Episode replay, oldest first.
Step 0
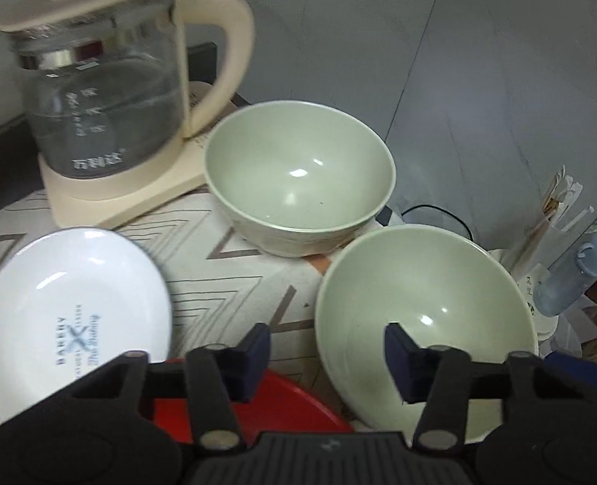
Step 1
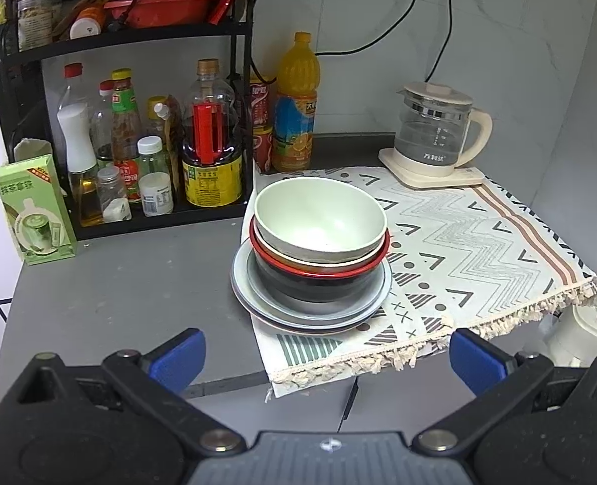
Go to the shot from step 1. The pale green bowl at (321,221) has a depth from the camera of 47.3 cm.
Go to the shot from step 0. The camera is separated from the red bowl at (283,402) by 17.1 cm.
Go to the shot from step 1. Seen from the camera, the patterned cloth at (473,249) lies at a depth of 57.6 cm.
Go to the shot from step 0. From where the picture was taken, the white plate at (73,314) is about 24.5 cm away.
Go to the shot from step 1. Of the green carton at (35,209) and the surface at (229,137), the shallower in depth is the green carton at (35,209).
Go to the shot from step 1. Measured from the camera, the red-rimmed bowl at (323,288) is 38.7 cm away.
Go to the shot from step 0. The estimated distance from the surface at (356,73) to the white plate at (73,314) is 66.7 cm.
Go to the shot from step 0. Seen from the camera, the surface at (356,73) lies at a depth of 69.9 cm.
